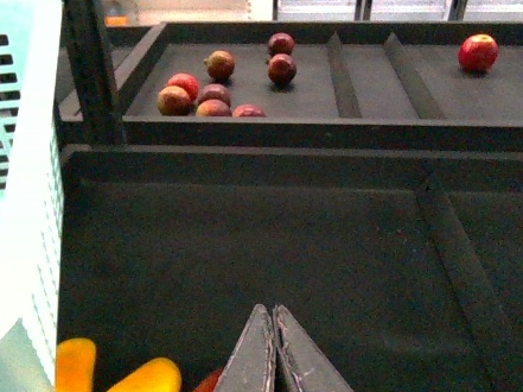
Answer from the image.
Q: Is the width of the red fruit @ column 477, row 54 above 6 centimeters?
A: yes
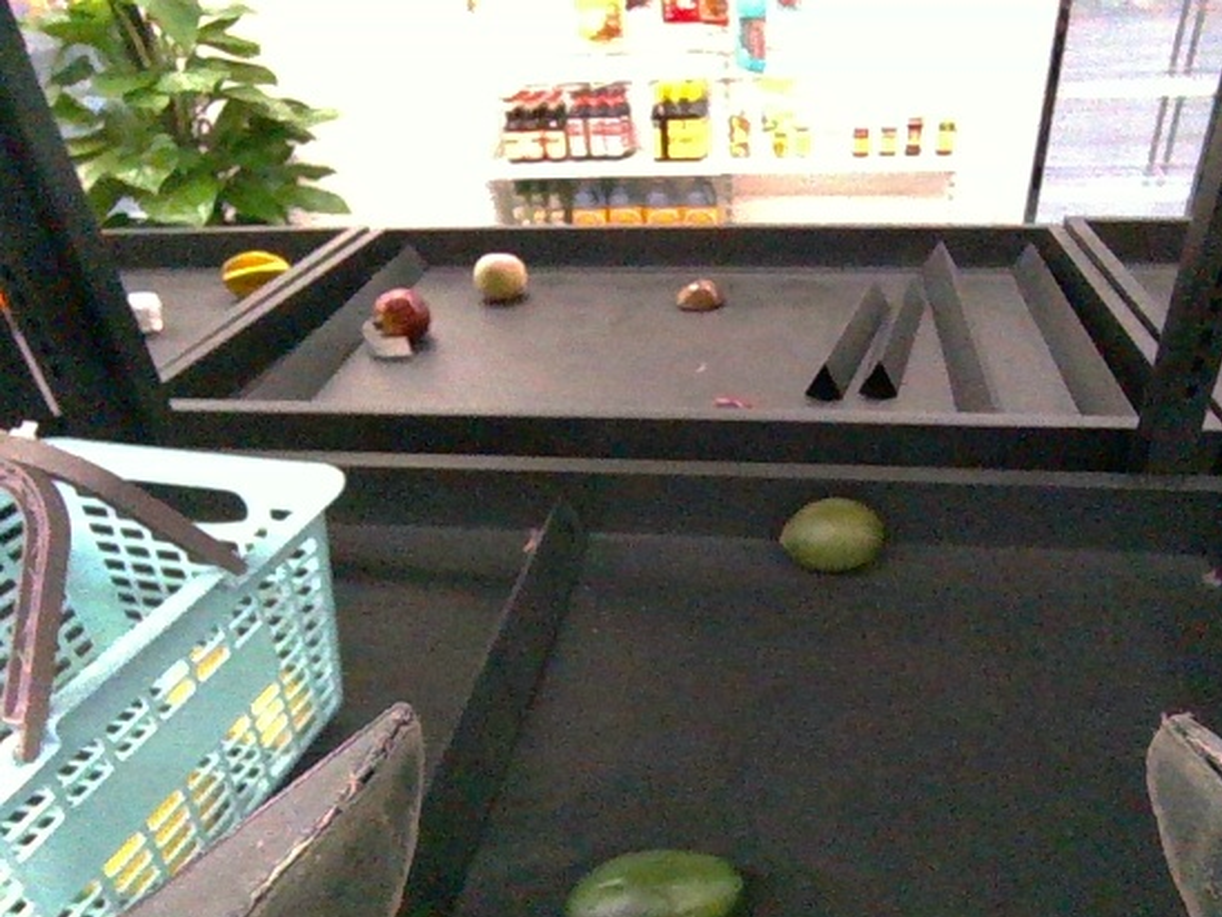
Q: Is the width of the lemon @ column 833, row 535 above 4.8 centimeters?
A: yes
